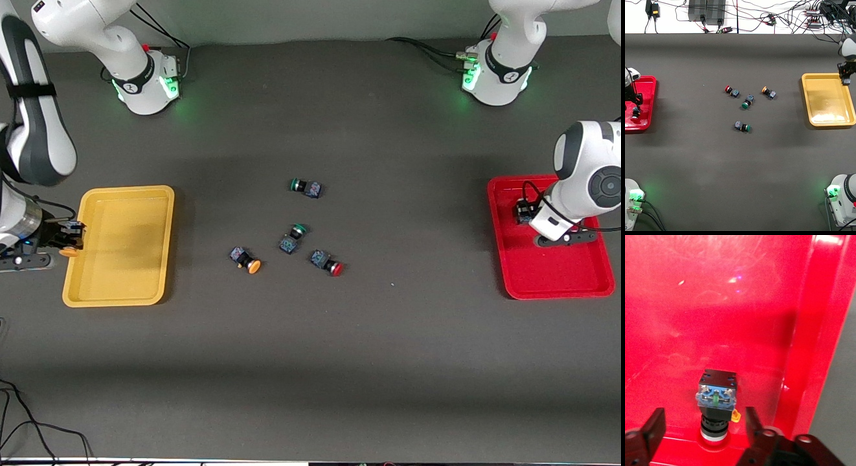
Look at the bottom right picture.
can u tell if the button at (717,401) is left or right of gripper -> right
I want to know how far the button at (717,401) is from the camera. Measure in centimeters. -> 16.0
